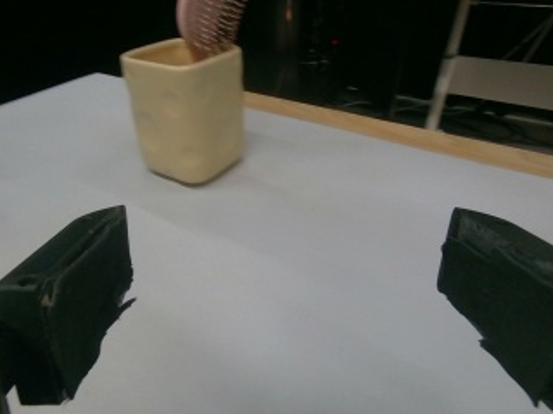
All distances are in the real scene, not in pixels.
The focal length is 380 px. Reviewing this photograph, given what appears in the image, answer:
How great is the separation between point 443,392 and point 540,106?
156.2cm

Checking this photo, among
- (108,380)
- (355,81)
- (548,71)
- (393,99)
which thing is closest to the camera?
(108,380)

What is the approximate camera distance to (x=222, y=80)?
12.13 inches

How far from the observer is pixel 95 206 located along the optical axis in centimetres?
31.9

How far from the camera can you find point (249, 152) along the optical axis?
396mm

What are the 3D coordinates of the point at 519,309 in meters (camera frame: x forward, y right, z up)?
(0.074, 0.045, -0.019)

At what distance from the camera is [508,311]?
7.6 cm

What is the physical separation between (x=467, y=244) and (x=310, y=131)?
363 millimetres

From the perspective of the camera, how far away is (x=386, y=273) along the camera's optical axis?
26.1 centimetres

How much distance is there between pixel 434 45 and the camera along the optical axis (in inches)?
63.21

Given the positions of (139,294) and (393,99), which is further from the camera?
(393,99)

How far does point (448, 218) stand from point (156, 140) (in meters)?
0.25

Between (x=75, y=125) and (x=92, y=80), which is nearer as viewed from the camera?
(x=75, y=125)

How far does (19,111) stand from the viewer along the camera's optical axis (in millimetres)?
495

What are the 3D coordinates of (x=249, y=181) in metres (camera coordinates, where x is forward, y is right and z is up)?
(0.351, -0.026, 0.024)

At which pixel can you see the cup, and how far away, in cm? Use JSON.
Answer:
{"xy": [185, 109], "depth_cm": 29.3}

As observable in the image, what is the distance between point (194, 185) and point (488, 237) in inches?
11.53

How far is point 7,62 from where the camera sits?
107.9cm
